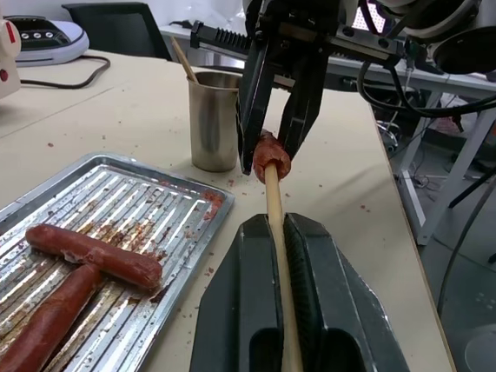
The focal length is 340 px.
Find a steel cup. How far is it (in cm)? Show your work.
Location: (212, 121)
Edges: (209, 171), (211, 72)
Size in pixels = √((211 − 209)² + (171 − 72)²) = 99 px
Physical size ≈ 10.0 cm
Depth = focal length × physical size ÷ size in pixels = 340 × 10.0 ÷ 99 = 34.3 cm
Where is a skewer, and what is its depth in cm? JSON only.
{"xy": [274, 212], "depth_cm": 10.8}
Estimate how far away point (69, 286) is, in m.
0.189
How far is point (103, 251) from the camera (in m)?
0.215
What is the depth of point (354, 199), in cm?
33.8
